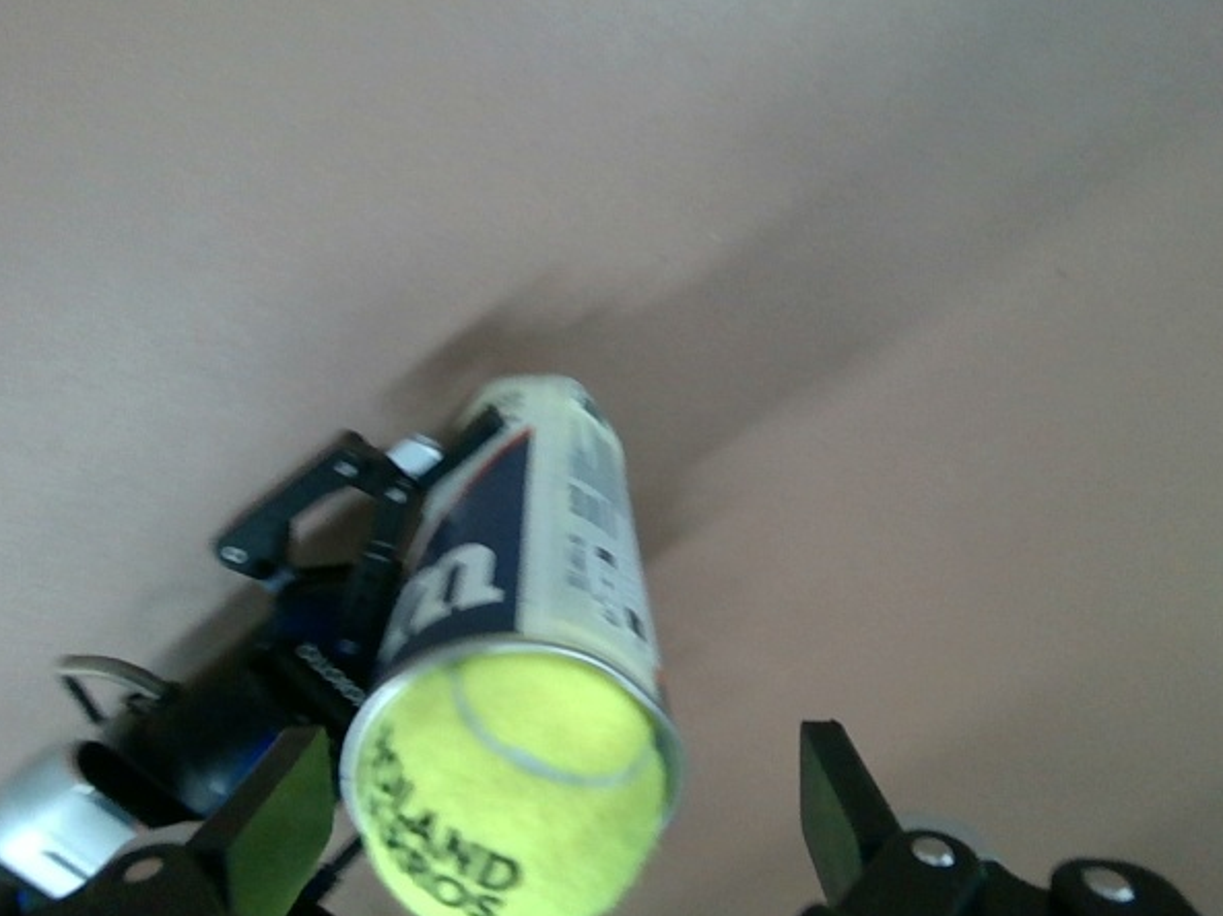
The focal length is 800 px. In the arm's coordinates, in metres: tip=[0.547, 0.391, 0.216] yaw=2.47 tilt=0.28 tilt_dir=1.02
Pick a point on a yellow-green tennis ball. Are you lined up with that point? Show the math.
Yellow-green tennis ball: pixel (506, 782)
Going straight down, the gripper lands at: (566, 723)
Offset right in the picture ≈ -0.013 m
Offset up in the picture ≈ -0.011 m
Picture right, in the arm's axes = (cos(yaw), sin(yaw)) = (cos(2.47), sin(2.47)) = (-0.783, 0.622)
Picture up, in the arm's axes = (-sin(yaw), cos(yaw)) = (-0.622, -0.783)
Move = offset right * picture right + offset up * picture up = -0.013 * (-0.783, 0.622) + (-0.011) * (-0.622, -0.783) = (0.017, 0.001) m
Target = tip + move = (0.547, 0.391) + (0.017, 0.001) = (0.564, 0.392) m
Distance to move = sqrt(0.017^2 + 0.001^2) = 0.017 m
Lined up (within 0.02 m)? 0.017 < 0.02, so yes
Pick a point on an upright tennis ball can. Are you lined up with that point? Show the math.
Upright tennis ball can: pixel (541, 535)
Going straight down, the gripper lands at: (566, 723)
Offset right in the picture ≈ -0.006 m
Offset up in the picture ≈ 0.018 m
Picture right, in the arm's axes = (cos(yaw), sin(yaw)) = (cos(2.47), sin(2.47)) = (-0.783, 0.622)
Picture up, in the arm's axes = (-sin(yaw), cos(yaw)) = (-0.622, -0.783)
Move = offset right * picture right + offset up * picture up = -0.006 * (-0.783, 0.622) + 0.018 * (-0.622, -0.783) = (-0.006, -0.018) m
Target = tip + move = (0.547, 0.391) + (-0.006, -0.018) = (0.541, 0.373) m
Distance to move = sqrt((-0.006)^2 + (-0.018)^2) = 0.019 m
Lined up (within 0.02 m)? 0.019 < 0.02, so yes
